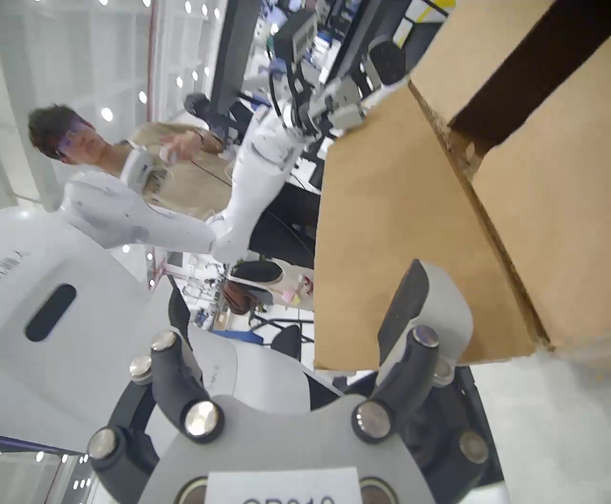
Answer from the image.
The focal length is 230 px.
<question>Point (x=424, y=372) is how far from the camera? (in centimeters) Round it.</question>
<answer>6 centimeters.</answer>
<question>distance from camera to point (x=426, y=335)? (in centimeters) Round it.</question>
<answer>7 centimeters.</answer>
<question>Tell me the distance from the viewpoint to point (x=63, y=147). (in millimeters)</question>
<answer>688 millimeters.</answer>
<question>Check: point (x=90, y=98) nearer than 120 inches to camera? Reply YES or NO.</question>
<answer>NO.</answer>
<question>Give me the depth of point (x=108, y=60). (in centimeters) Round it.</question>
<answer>369 centimeters.</answer>
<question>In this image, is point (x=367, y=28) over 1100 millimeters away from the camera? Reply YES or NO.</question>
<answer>NO.</answer>
